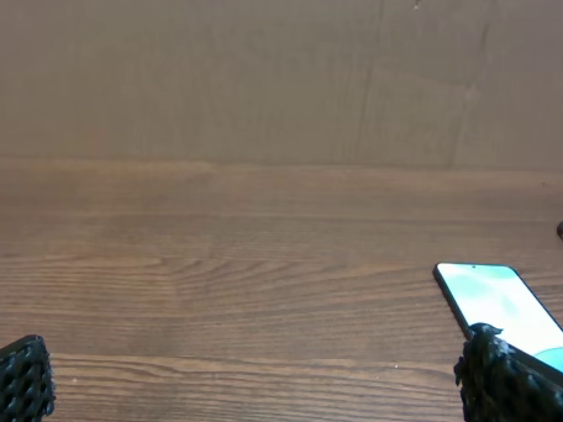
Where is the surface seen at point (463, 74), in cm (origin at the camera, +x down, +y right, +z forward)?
(-18.8, 24.9, 57.8)

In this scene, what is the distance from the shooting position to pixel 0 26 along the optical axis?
1.644 ft

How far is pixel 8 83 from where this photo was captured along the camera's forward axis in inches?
21.10

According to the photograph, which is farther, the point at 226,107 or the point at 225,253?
the point at 226,107

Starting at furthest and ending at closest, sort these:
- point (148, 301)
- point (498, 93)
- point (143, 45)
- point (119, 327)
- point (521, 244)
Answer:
point (498, 93) → point (143, 45) → point (521, 244) → point (148, 301) → point (119, 327)

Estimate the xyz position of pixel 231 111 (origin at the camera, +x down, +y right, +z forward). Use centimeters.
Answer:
(-14.3, -7.3, 57.7)

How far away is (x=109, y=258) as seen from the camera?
0.387 meters

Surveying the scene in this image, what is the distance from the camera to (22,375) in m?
0.076

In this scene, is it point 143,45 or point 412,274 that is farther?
point 143,45

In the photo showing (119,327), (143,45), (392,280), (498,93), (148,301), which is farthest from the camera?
(498,93)

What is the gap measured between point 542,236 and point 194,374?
41.4cm

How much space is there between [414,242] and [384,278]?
79 mm

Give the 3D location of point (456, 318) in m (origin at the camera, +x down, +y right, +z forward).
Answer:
(0.091, 0.146, 0.351)

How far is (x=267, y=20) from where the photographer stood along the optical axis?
523mm

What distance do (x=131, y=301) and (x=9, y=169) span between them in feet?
1.209

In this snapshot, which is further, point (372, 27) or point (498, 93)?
point (498, 93)

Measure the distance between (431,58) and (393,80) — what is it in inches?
2.18

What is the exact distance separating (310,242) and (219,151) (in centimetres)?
24.4

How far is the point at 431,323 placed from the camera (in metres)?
0.343

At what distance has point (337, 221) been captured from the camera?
0.476 metres

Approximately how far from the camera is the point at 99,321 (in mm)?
315

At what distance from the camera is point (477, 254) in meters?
0.436

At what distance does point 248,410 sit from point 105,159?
1.544ft
